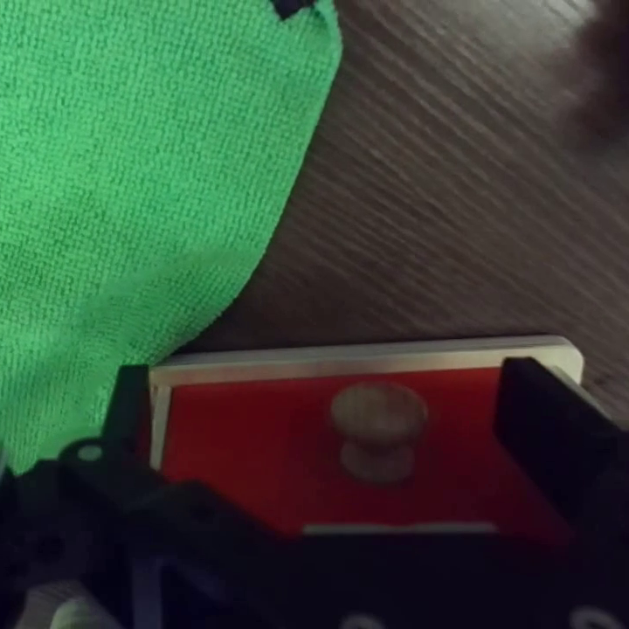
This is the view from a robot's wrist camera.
In this image, the depth of the round wooden knob @ (379, 419) is roughly 177 mm.
The width of the round wooden knob @ (379, 419) is 23 mm.
